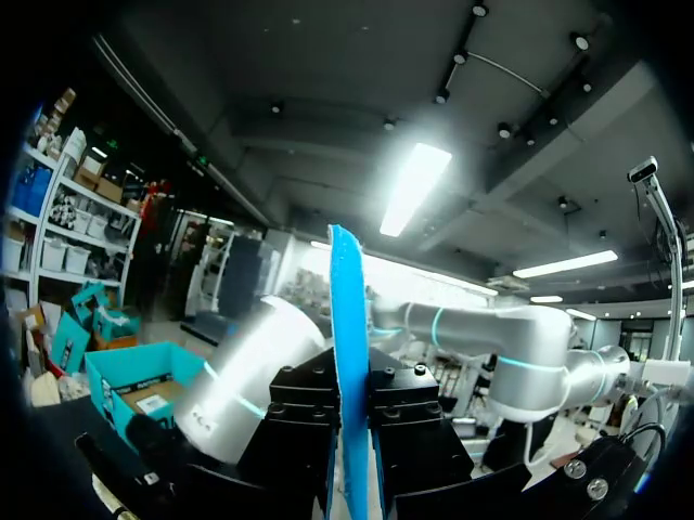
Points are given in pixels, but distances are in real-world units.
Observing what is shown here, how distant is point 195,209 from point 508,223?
5.92 m

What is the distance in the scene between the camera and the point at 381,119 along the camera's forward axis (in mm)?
2304

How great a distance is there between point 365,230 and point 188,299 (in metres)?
4.70

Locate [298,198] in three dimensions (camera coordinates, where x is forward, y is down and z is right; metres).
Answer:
(5.675, -1.835, -1.529)

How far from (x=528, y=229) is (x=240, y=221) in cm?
669.2

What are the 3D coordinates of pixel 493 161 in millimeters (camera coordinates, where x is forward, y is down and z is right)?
(2313, -1365, 1742)

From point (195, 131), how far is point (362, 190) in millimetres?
3252

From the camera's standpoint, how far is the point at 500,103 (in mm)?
1430

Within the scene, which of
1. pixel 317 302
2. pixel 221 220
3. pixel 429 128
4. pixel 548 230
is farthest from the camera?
pixel 317 302

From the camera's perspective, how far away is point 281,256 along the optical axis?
6.40 meters

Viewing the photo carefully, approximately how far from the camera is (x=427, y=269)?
5.98 m

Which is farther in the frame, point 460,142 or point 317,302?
point 317,302

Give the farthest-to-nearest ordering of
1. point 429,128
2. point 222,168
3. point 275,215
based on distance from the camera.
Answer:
1. point 275,215
2. point 222,168
3. point 429,128

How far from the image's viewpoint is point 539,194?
2.44 meters

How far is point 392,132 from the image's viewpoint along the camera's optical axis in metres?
2.48

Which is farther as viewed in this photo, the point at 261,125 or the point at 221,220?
the point at 221,220

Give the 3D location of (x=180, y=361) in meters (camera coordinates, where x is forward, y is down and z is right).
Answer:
(0.594, 0.335, -0.638)

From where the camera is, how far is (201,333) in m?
1.30

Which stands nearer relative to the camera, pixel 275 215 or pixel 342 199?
pixel 342 199

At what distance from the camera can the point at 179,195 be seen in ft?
9.45

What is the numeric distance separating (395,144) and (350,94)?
91.6 centimetres

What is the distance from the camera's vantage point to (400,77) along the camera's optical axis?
5.234 feet

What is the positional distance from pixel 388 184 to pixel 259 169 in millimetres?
2594
